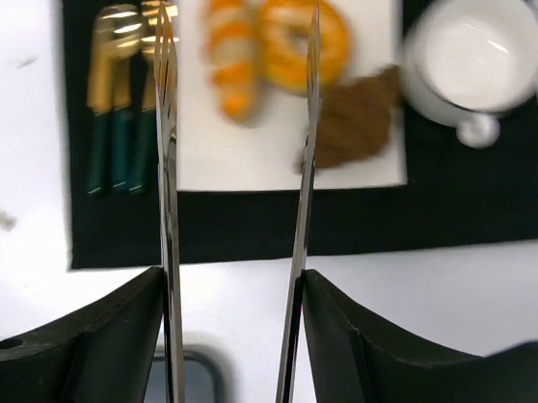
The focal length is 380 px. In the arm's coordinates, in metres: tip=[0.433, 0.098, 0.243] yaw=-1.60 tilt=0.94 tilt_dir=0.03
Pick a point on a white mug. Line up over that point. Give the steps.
White mug: pixel (470, 63)
Where the gripper would land: (261, 263)
Gap right in the picture ≈ 0.187 m
Gap up in the picture ≈ 0.178 m
Picture right, in the arm's axes = (cos(yaw), sin(yaw)) = (cos(-1.60), sin(-1.60)) = (-0.029, -1.000)
Picture up, in the arm's axes = (-sin(yaw), cos(yaw)) = (1.000, -0.029)
Move = gap right × picture right + gap up × picture up = 0.187 × (-0.029, -1.000) + 0.178 × (1.000, -0.029) = (0.173, -0.192) m
Goal = tip + move = (0.433, 0.098) + (0.173, -0.192) = (0.606, -0.094) m
Distance to move = √(0.173² + (-0.192)²) = 0.258 m
Already lined up (within 0.02 m)? 0.258 ≥ 0.02, so no
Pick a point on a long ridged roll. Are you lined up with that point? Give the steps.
Long ridged roll: pixel (235, 58)
Where the gripper would land: (261, 263)
Gap right in the picture ≈ -0.017 m
Gap up in the picture ≈ 0.171 m
Picture right, in the arm's axes = (cos(yaw), sin(yaw)) = (cos(-1.60), sin(-1.60)) = (-0.029, -1.000)
Picture up, in the arm's axes = (-sin(yaw), cos(yaw)) = (1.000, -0.029)
Move = gap right × picture right + gap up × picture up = -0.017 × (-0.029, -1.000) + 0.171 × (1.000, -0.029) = (0.171, 0.012) m
Goal = tip + move = (0.433, 0.098) + (0.171, 0.012) = (0.604, 0.110) m
Distance to move = √(0.171² + 0.012²) = 0.171 m
Lined up (within 0.02 m)? 0.171 ≥ 0.02, so no
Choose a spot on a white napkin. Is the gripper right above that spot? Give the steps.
White napkin: pixel (220, 155)
Where the gripper would land: (261, 263)
Gap right in the picture ≈ -0.038 m
Gap up in the picture ≈ 0.102 m
Picture right, in the arm's axes = (cos(yaw), sin(yaw)) = (cos(-1.60), sin(-1.60)) = (-0.029, -1.000)
Picture up, in the arm's axes = (-sin(yaw), cos(yaw)) = (1.000, -0.029)
Move = gap right × picture right + gap up × picture up = -0.038 × (-0.029, -1.000) + 0.102 × (1.000, -0.029) = (0.103, 0.035) m
Goal = tip + move = (0.433, 0.098) + (0.103, 0.035) = (0.536, 0.133) m
Distance to move = √(0.103² + 0.035²) = 0.109 m
Lined up (within 0.02 m)? 0.109 ≥ 0.02, so no
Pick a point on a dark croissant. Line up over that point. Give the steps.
Dark croissant: pixel (354, 120)
Where the gripper would land: (261, 263)
Gap right in the picture ≈ 0.081 m
Gap up in the picture ≈ 0.122 m
Picture right, in the arm's axes = (cos(yaw), sin(yaw)) = (cos(-1.60), sin(-1.60)) = (-0.029, -1.000)
Picture up, in the arm's axes = (-sin(yaw), cos(yaw)) = (1.000, -0.029)
Move = gap right × picture right + gap up × picture up = 0.081 × (-0.029, -1.000) + 0.122 × (1.000, -0.029) = (0.120, -0.085) m
Goal = tip + move = (0.433, 0.098) + (0.120, -0.085) = (0.553, 0.013) m
Distance to move = √(0.120² + (-0.085)²) = 0.147 m
Already lined up (within 0.02 m)? 0.147 ≥ 0.02, so no
